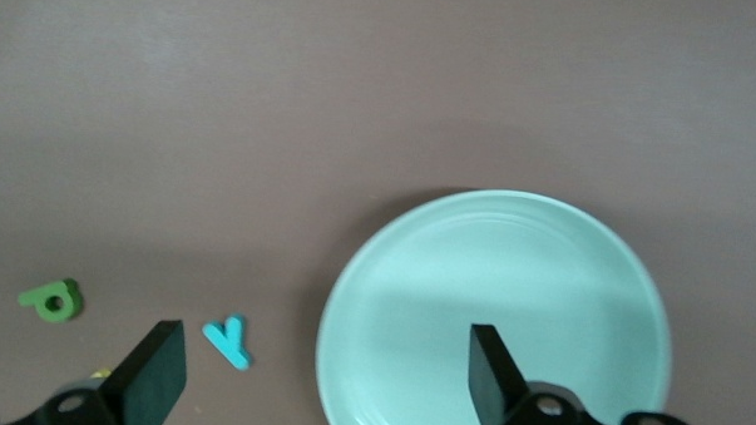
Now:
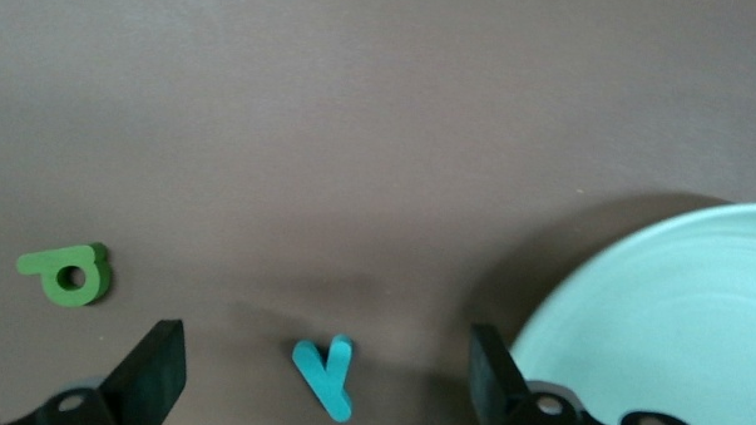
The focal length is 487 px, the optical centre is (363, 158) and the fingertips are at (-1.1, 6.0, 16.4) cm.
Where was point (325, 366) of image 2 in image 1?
[224, 334]
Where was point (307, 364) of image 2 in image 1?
[213, 335]
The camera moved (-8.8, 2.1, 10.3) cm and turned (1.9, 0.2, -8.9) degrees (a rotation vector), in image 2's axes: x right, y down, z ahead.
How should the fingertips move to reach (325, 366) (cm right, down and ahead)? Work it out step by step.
Match in image 1: (224, 334)
Lens distortion: small
Corrected for the turn = (224, 334) rotated by (-1.9, -0.2, 8.9) degrees = (193, 328)
Shift in x = 193 - 325 = -132 px
Pixels from centre = 193 - 363 = -170 px
Depth = (focal length * move right - pixels from centre * move ahead) / shift = (487 * (-8.8) - (-170) * 10.3) / (-132) = (-4285.6 - (-1751)) / (-132) = -2534.6 / (-132) = 19.2 cm
Right of the camera = (x - centre x) * depth / focal length = (325 - 363) * 19.2 / 487 = -1.5 cm
Down from the camera = (y - centre y) * depth / focal length = (366 - 158) * 19.2 / 487 = 8.2 cm
From the fingertips = (right, down, depth) - fingertips = (-1.5, 8.2, 19.2) - (-1.1, 6.0, 16.4) = (-0.4, 2.2, 2.8) cm
Between the fingers? no
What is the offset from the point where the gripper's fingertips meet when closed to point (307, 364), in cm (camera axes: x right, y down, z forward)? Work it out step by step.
Match in image 1: (213, 335)
Lens distortion: small
Corrected for the turn = (213, 335) rotated by (-1.9, -0.2, 8.9) degrees = (182, 328)
Shift in x = 182 - 307 = -125 px
Pixels from centre = 182 - 363 = -181 px
Depth = (focal length * move right - pixels from centre * move ahead) / shift = (487 * (-8.8) - (-181) * 10.3) / (-125) = (-4285.6 - (-1864.3)) / (-125) = -2421.3 / (-125) = 19.4 cm
Right of the camera = (x - centre x) * depth / focal length = (307 - 363) * 19.4 / 487 = -2.2 cm
Down from the camera = (y - centre y) * depth / focal length = (364 - 158) * 19.4 / 487 = 8.2 cm
From the fingertips = (right, down, depth) - fingertips = (-2.2, 8.2, 19.4) - (-1.1, 6.0, 16.4) = (-1.1, 2.2, 3.0) cm
Between the fingers? no
